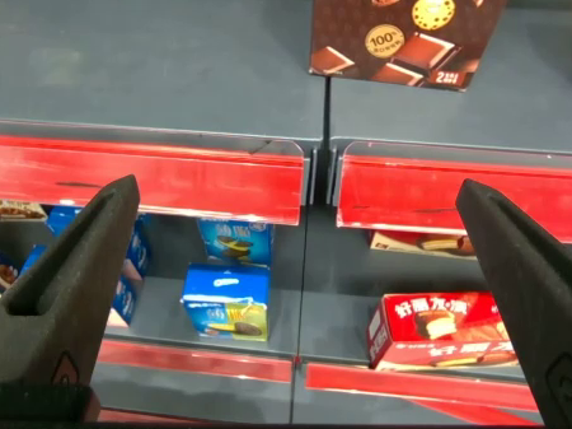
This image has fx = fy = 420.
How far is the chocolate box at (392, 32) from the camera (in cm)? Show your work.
Real span: about 9.1 cm
Edges: (312, 32), (493, 32)
Span in the image = 493 - 312 = 181 px
Depth = focal length * real span / span in the image = 420 * 9.1 / 181 = 21.1 cm
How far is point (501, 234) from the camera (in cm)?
10.1
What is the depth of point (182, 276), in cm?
60.6
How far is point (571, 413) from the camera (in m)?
0.077
